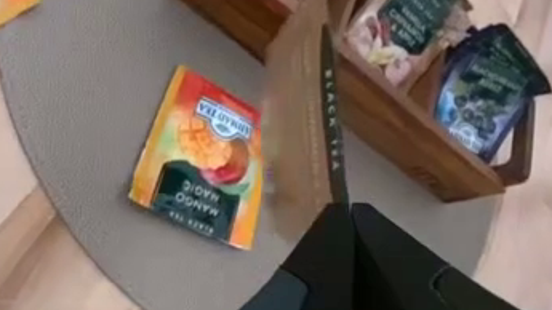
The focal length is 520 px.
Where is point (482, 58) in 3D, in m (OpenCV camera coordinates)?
(0.128, -0.060, 0.312)

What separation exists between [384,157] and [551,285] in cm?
21.9

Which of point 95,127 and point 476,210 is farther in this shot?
point 476,210

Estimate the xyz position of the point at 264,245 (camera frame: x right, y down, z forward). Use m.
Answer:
(-0.006, 0.047, 0.273)

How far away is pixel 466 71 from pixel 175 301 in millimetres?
216

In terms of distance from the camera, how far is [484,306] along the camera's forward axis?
63mm

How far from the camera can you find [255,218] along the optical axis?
0.881ft

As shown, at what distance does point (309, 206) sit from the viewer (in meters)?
0.116

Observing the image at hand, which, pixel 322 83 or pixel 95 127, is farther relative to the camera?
pixel 95 127

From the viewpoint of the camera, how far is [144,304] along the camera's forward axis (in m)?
0.230

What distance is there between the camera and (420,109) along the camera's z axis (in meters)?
0.299

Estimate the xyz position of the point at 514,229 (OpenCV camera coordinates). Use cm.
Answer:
(19.7, 6.1, 41.9)

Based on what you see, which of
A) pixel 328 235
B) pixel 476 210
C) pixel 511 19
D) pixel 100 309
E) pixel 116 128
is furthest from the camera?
pixel 511 19

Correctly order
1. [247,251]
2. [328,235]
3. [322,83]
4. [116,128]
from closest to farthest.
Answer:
[328,235]
[322,83]
[116,128]
[247,251]

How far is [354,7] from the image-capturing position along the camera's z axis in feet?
0.981

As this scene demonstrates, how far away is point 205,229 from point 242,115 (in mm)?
65

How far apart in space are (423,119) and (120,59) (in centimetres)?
17.0

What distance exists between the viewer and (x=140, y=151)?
0.245 metres

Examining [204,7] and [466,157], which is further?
[466,157]

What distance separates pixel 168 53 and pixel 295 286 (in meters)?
0.215

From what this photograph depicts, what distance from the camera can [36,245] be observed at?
0.211 meters

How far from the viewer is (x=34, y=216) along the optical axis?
0.213 metres

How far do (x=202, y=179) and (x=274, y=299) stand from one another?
0.630 ft
